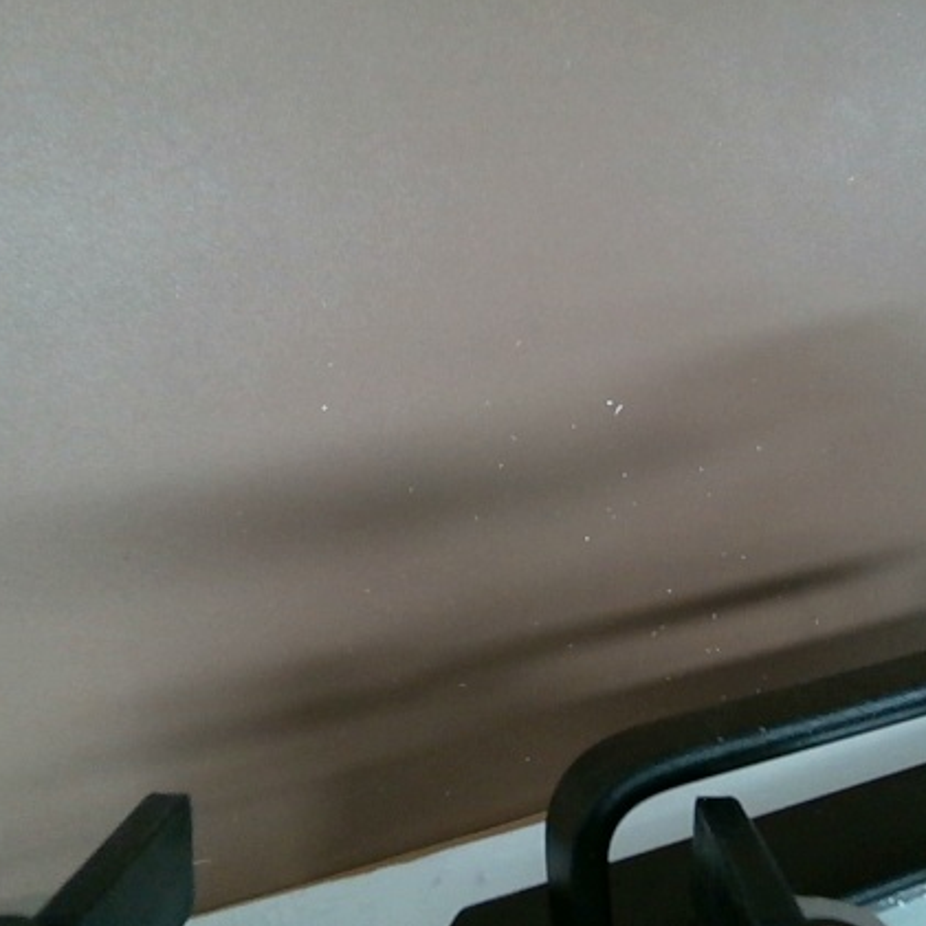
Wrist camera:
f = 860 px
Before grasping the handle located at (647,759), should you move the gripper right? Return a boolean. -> true
